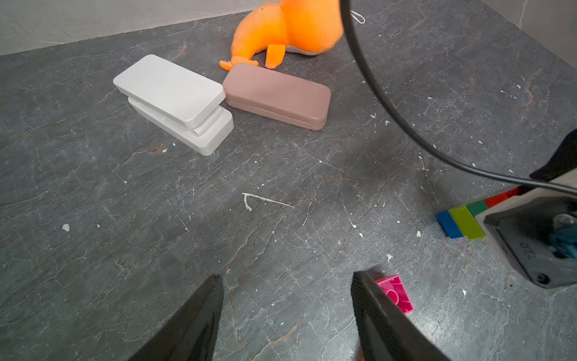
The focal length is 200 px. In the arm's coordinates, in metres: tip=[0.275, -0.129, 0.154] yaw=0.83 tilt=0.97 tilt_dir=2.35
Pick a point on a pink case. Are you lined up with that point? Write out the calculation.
Pink case: pixel (281, 97)
Where the gripper would land if lowered vertically: (279, 289)
Offset right in the image ≈ -0.002 m
Offset up in the image ≈ 0.232 m
Image right, in the arm's axes = (cos(yaw), sin(yaw)) = (cos(0.83), sin(0.83)) = (0.675, 0.738)
Image up, in the arm's axes = (-sin(yaw), cos(yaw)) = (-0.738, 0.675)
Move = offset right × image right + offset up × image up = -0.002 × (0.675, 0.738) + 0.232 × (-0.738, 0.675) = (-0.173, 0.155) m
Target = tip + move = (0.275, -0.129) + (-0.173, 0.155) = (0.102, 0.026) m
Distance to move = √((-0.173)² + 0.155²) = 0.232 m
Lined up (within 0.02 m)? 0.232 ≥ 0.02, so no
